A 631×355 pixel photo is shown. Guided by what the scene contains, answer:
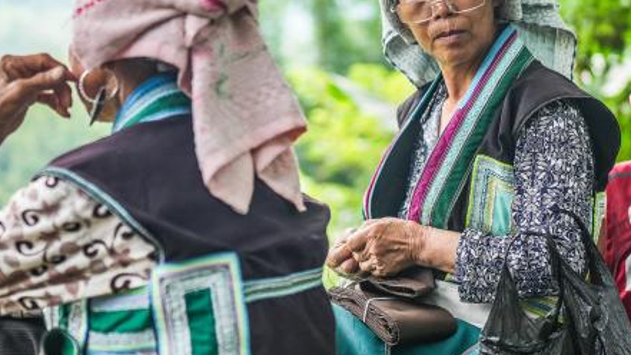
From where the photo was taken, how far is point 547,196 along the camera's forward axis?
2.40 metres

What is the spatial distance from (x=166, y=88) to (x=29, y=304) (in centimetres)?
40

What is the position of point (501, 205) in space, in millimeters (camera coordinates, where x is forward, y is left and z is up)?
(2513, -404, -61)

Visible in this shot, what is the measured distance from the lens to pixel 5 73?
2162mm

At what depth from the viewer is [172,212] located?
179cm

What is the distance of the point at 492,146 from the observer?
2.57 m

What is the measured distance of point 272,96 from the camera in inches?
74.8

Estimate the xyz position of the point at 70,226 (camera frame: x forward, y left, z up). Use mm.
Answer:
(1772, 371, -75)

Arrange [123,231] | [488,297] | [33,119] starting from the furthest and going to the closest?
[33,119] → [488,297] → [123,231]

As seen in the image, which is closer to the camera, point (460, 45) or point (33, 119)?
point (460, 45)

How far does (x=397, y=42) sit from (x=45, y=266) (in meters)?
1.47

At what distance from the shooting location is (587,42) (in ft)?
18.7

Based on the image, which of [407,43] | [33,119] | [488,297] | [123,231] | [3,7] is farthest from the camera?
[3,7]

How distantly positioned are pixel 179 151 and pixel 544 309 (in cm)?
92

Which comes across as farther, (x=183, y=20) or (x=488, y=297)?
(x=488, y=297)

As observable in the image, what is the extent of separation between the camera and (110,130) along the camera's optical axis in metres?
1.98

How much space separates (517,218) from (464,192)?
0.21m

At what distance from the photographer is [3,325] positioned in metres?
2.22

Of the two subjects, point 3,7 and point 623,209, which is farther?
point 3,7

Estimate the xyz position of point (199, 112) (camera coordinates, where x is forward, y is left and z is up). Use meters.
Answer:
(1.80, 0.18, 0.10)

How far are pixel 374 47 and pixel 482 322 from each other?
27.3 metres

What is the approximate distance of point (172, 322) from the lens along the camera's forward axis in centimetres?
180

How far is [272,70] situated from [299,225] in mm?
261
